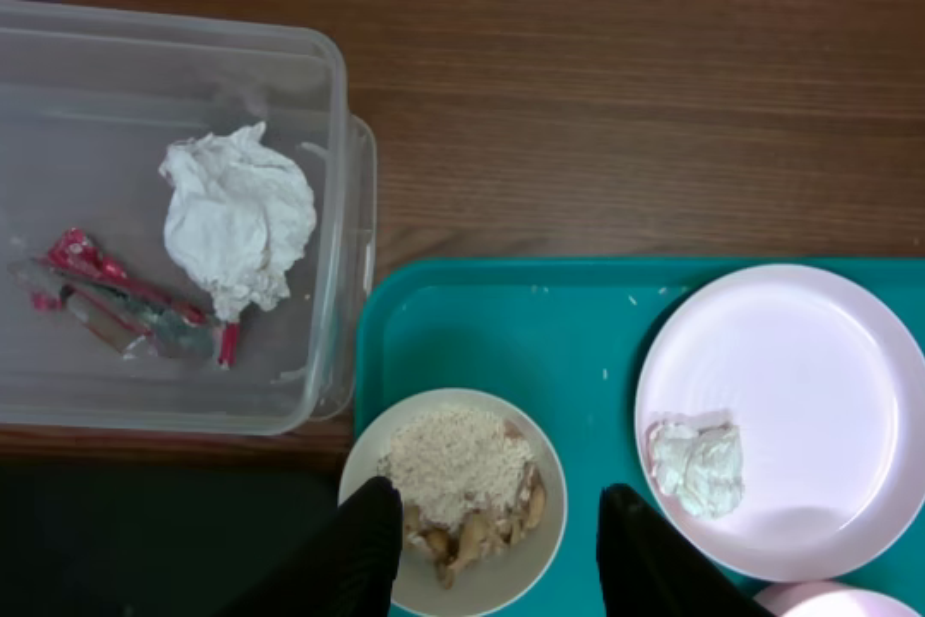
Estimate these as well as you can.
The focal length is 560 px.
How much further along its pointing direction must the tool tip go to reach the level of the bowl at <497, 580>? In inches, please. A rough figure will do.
about 5 in

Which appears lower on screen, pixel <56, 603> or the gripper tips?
pixel <56, 603>

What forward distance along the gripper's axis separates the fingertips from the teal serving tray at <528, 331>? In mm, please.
about 235 mm

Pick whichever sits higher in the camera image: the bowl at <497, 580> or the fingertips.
the fingertips

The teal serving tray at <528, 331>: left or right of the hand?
right

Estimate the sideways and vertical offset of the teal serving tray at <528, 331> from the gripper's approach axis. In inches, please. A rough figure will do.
1 in to the right, 4 in down

